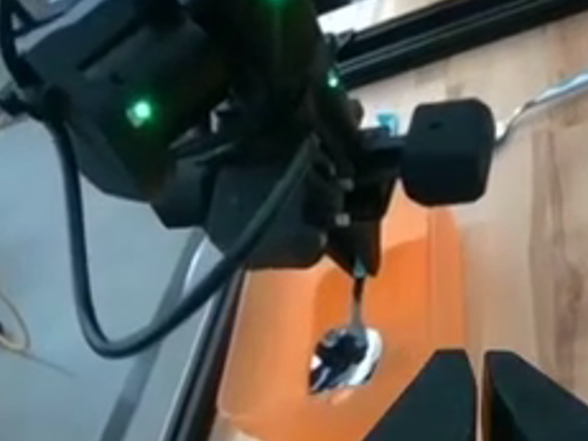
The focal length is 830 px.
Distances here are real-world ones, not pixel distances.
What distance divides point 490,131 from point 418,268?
15.6 centimetres

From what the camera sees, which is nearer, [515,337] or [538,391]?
[538,391]

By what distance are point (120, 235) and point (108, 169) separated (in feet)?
8.040

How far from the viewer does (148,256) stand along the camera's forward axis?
257.2cm

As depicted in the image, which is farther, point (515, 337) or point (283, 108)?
point (515, 337)

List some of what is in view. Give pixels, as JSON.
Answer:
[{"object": "bin", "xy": [408, 296]}]

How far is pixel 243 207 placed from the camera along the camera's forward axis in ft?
1.270

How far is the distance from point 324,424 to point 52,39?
8.89 inches

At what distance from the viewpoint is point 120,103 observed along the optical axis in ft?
1.095

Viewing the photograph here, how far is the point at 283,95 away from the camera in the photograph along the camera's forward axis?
0.376 metres

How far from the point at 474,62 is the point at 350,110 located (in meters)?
0.316

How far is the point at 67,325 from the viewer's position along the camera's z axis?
2.528 m

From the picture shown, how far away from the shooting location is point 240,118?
38.2 centimetres

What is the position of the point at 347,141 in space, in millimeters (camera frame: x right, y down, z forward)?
(28, -39, 415)

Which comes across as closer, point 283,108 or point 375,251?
point 283,108

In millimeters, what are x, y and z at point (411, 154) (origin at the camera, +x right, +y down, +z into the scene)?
(58, -32, 397)

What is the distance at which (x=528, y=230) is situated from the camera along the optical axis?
1.699ft

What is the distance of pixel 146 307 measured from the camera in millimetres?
2378
